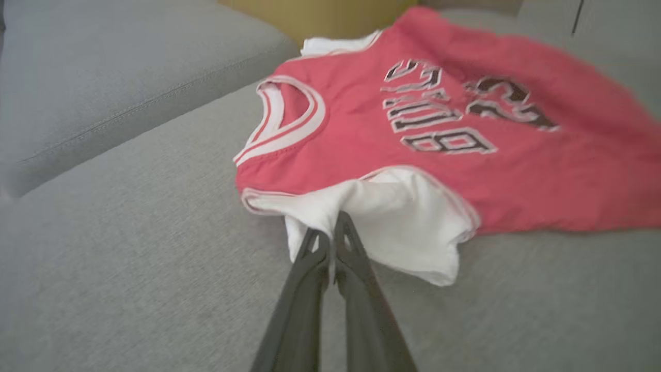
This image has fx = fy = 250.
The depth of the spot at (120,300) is 151 millimetres.
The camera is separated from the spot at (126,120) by 376 millimetres.
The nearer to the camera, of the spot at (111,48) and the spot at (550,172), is the spot at (550,172).
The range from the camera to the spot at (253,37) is 485 millimetres.
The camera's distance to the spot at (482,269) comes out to 154 millimetres.
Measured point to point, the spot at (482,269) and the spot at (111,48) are 654 millimetres apart.
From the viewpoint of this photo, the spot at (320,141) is 212 millimetres away.
